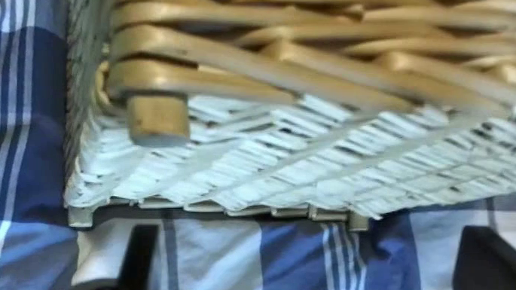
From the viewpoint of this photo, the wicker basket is 17cm away.
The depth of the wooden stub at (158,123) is 16cm.
